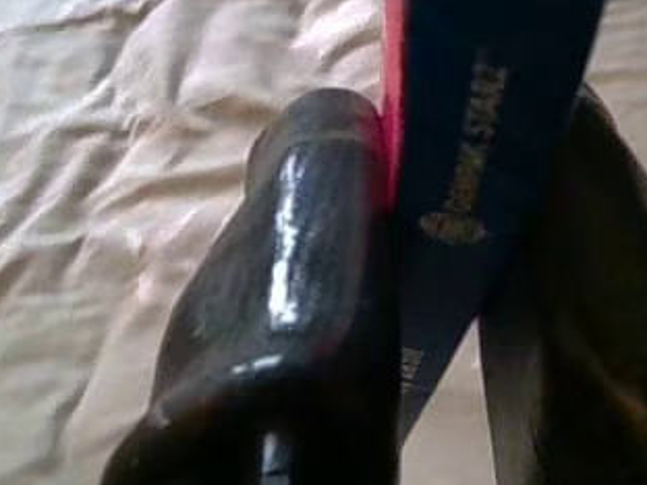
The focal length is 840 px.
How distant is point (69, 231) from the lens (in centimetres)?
55.4

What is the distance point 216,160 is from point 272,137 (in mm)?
493

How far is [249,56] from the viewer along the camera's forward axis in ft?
2.05

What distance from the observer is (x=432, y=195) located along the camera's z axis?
0.212 ft

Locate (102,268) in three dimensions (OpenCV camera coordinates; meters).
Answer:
(-0.138, 0.016, 0.530)

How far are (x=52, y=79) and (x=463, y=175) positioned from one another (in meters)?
0.64

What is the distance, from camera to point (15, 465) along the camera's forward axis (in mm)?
465

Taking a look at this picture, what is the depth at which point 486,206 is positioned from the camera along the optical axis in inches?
2.54

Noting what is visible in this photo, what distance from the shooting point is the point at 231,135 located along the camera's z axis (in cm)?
57.7

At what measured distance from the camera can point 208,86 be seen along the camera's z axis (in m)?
0.61

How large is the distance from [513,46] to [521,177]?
12mm

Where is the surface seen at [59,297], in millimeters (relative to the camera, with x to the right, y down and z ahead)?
(-162, 34, 525)

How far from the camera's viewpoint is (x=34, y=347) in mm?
507

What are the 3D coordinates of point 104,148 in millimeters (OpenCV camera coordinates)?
(-154, -66, 595)

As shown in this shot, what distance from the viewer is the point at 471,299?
0.254 feet
